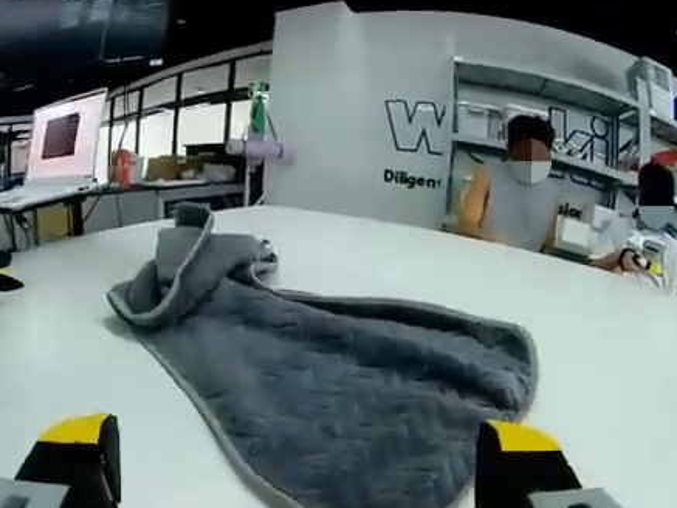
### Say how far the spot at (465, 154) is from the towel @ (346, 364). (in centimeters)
234.1 centimeters

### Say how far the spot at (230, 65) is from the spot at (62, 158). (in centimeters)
372.6 centimeters

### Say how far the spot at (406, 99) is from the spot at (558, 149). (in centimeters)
132.7 centimeters

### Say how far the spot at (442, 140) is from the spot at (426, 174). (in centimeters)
32.1 centimeters

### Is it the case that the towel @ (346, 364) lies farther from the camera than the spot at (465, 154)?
no

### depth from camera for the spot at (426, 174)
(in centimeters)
257.8 centimeters

